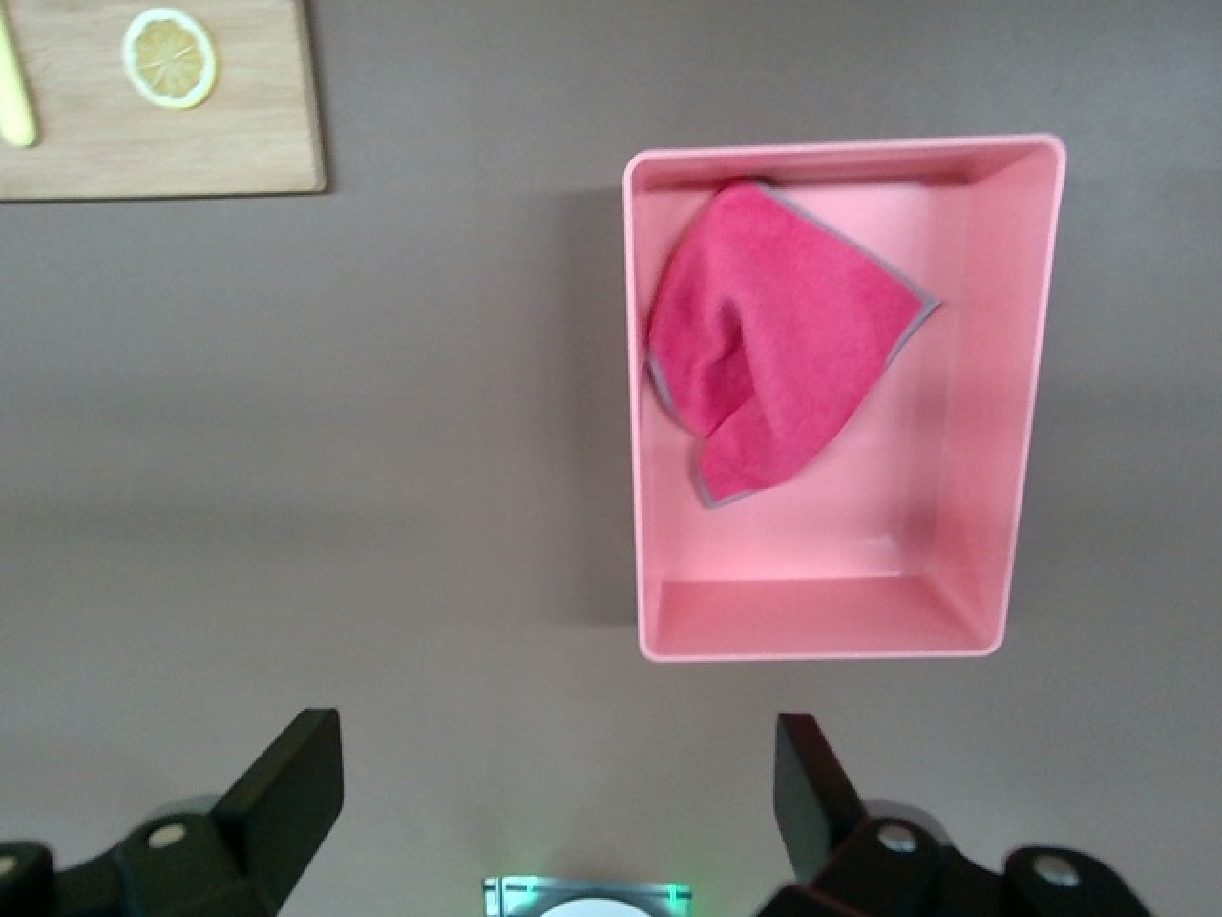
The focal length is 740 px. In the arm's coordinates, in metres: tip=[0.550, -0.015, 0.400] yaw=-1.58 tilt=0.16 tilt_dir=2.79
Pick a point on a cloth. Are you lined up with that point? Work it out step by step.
Cloth: pixel (774, 344)
Going straight down, the gripper lands at: (624, 398)
Error right in the image ≈ 0.104 m
Error up in the image ≈ 0.043 m
Image right, in the arm's axes = (cos(yaw), sin(yaw)) = (cos(-1.58), sin(-1.58)) = (-0.009, -1.000)
Image up, in the arm's axes = (-sin(yaw), cos(yaw)) = (1.000, -0.009)
Move = error right × image right + error up × image up = 0.104 × (-0.009, -1.000) + 0.043 × (1.000, -0.009) = (0.042, -0.104) m
Target = tip + move = (0.550, -0.015) + (0.042, -0.104) = (0.592, -0.119) m
Distance to move = √(0.042² + (-0.104)²) = 0.112 m
Lined up (within 0.02 m)? 0.112 ≥ 0.02, so no
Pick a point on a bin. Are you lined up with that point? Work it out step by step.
Bin: pixel (841, 616)
Going straight down, the gripper lands at: (624, 398)
Error right in the image ≈ 0.156 m
Error up in the image ≈ -0.149 m
Image right, in the arm's axes = (cos(yaw), sin(yaw)) = (cos(-1.58), sin(-1.58)) = (-0.009, -1.000)
Image up, in the arm's axes = (-sin(yaw), cos(yaw)) = (1.000, -0.009)
Move = error right × image right + error up × image up = 0.156 × (-0.009, -1.000) + (-0.149) × (1.000, -0.009) = (-0.150, -0.155) m
Target = tip + move = (0.550, -0.015) + (-0.150, -0.155) = (0.400, -0.170) m
Distance to move = √((-0.150)² + (-0.155)²) = 0.216 m
Lined up (within 0.02 m)? 0.216 ≥ 0.02, so no
